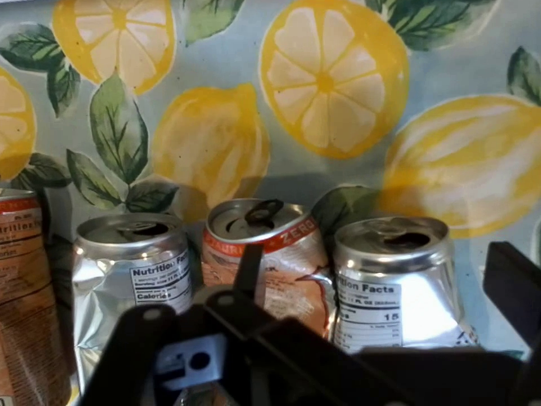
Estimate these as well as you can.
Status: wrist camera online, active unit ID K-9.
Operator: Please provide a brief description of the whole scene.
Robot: Several opened beverage cans, some of them visibly dented, stand in a row in front of a surface decorated with lemons and green leaves. Some cans are silver with nutrition labels, while others have orange and red designs. Dark gripper parts are visible in the foreground.
Operator: Could you figure out which of the surface at (155, 271) and the surface at (298, 387) is farther away? Reply in plain English.
Robot: Of the surface at (155, 271) and the surface at (298, 387), the more remote from the camera is the surface at (155, 271).
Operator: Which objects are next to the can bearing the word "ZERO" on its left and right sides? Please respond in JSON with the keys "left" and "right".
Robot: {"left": "silver can", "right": "silver can"}
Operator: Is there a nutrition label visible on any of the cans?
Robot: Yes, there is.
Operator: What's the distance from my viewpoint to the point seen at (320, 78)? Roughly is fine. Reply in plain English.
Robot: The camera is separated from the point seen at (320, 78) by 22cm.
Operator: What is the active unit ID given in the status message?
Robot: K-9
